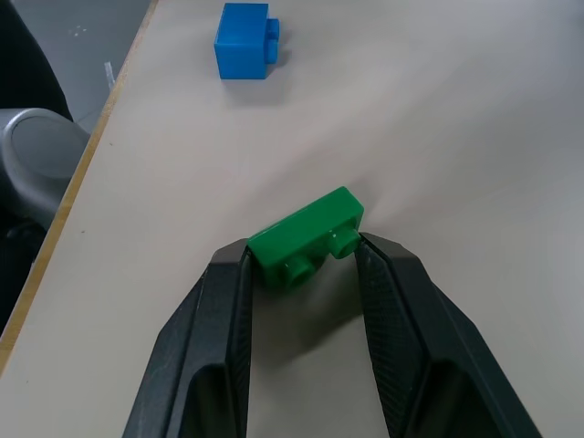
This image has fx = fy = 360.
### real length of the green block seen at x=306, y=240? A rough figure will do. Don't use digits.
Three centimetres.

### Estimate the distance between the camera and the green block seen at x=306, y=240. A rough figure will do. Don't use digits.
Nine centimetres.

